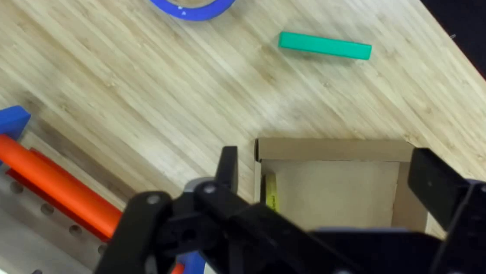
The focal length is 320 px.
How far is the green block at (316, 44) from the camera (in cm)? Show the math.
Actual span ≈ 9.2 cm
Edge pixels: (279, 39), (370, 52)
Span in the image = √((370 - 279)² + (52 - 39)²) = 92 px
Depth = focal length × actual span / span in the image = 320 × 9.2 / 92 = 32.0 cm
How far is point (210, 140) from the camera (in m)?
0.361
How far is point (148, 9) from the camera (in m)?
0.322
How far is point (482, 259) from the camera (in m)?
0.075
